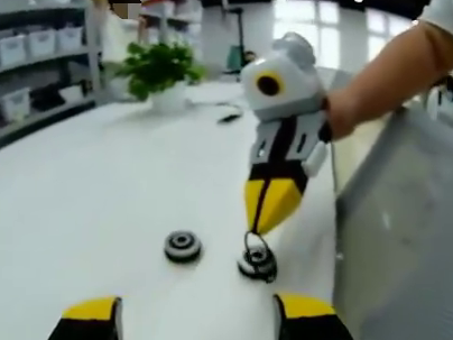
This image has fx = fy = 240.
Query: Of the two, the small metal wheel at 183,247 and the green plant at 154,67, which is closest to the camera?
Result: The small metal wheel
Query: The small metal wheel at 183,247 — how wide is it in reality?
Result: Around 4.2 centimetres
